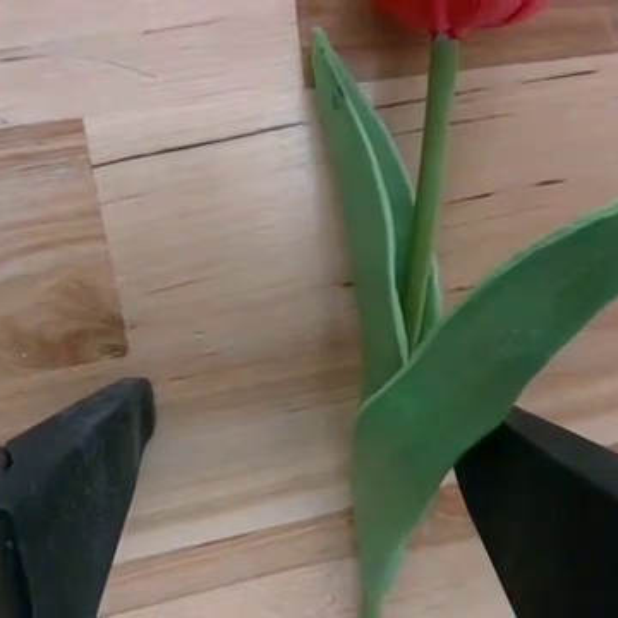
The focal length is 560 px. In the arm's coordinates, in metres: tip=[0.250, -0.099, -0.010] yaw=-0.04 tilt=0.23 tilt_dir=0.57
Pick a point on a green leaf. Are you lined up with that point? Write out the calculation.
Green leaf: pixel (368, 212)
Spot straight below the gripper: (296, 402)
Gap right in the image ~ 0.011 m
Gap up in the image ~ 0.038 m
Image right, in the arm's axes = (cos(yaw), sin(yaw)) = (cos(-0.04), sin(-0.04)) = (0.999, -0.040)
Image up, in the arm's axes = (-sin(yaw), cos(yaw)) = (0.040, 0.999)
Move = gap right * image right + gap up * image up = 0.011 * (0.999, -0.040) + 0.038 * (0.040, 0.999) = (0.013, 0.038) m
Goal = tip + move = (0.250, -0.099) + (0.013, 0.038) = (0.263, -0.061) m
Distance to move = sqrt(0.013**2 + 0.038**2) = 0.040 m
Lined up (within 0.02 m)? 0.040 >= 0.02, so no
